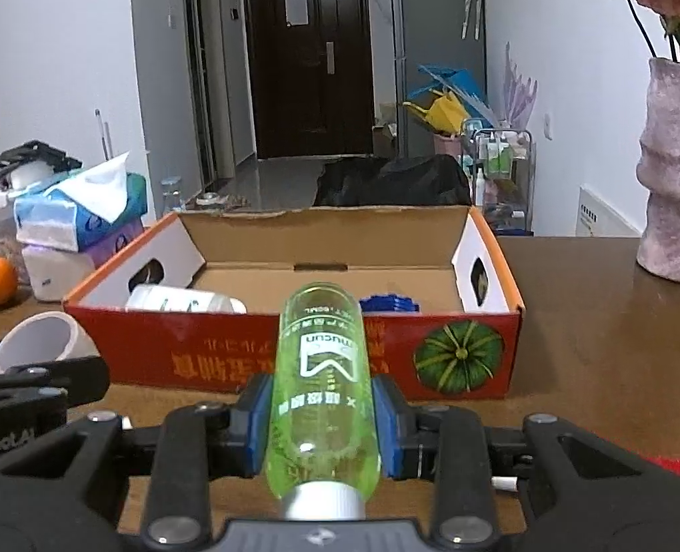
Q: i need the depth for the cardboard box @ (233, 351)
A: approximately 0.330 m
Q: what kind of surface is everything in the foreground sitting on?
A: it's a brown tabletop inside a home.
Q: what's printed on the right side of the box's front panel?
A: there's a picture of a round green pumpkin-like vegetable with lighter stripes.
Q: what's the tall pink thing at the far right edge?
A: a wavy pink vase
